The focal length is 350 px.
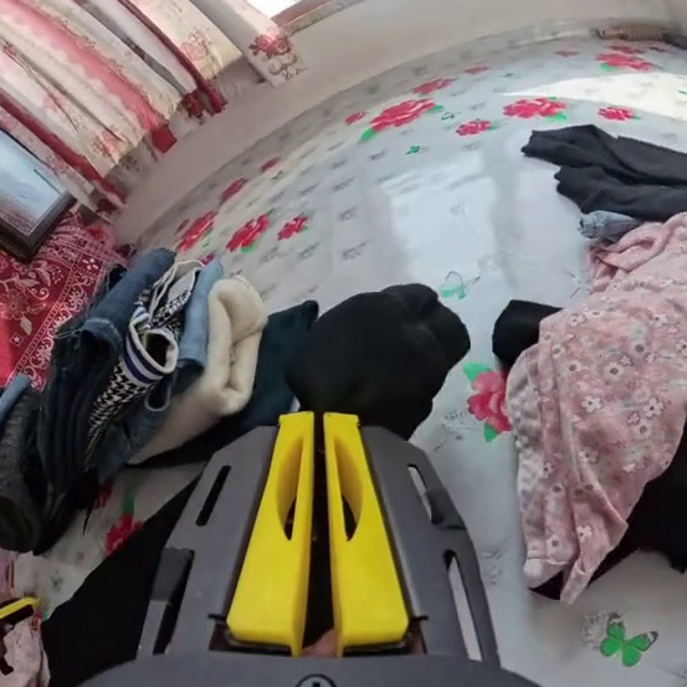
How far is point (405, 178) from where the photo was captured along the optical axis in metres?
0.95

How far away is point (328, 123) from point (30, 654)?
2.48m

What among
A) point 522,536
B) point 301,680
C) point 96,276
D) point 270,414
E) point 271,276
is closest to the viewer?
point 301,680

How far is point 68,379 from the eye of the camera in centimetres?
47.5

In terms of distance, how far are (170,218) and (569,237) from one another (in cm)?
210.1

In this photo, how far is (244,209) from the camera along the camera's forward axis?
55.74 inches

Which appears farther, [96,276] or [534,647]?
[96,276]

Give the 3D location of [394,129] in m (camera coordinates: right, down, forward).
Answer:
(0.199, -0.794, 1.196)

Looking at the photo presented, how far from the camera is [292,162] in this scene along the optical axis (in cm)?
146.9

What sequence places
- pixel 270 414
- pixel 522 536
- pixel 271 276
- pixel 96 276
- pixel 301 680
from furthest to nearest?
pixel 96 276
pixel 271 276
pixel 270 414
pixel 522 536
pixel 301 680

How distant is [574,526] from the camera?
0.846ft

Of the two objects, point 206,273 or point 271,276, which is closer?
point 206,273

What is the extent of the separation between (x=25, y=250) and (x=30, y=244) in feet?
0.18

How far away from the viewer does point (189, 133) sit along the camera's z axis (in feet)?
5.39

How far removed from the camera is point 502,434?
1.433ft

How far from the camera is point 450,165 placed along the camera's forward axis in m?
0.89

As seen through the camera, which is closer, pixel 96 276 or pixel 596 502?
pixel 596 502

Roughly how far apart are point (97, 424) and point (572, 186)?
1.03 m

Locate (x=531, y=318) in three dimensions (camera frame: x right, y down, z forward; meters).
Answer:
(0.266, -0.045, 0.468)

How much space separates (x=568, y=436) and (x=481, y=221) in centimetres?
54.5

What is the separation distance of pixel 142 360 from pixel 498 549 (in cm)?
55.3

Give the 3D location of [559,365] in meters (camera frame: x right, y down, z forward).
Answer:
(0.217, 0.012, 0.318)

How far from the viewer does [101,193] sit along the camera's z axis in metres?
1.71
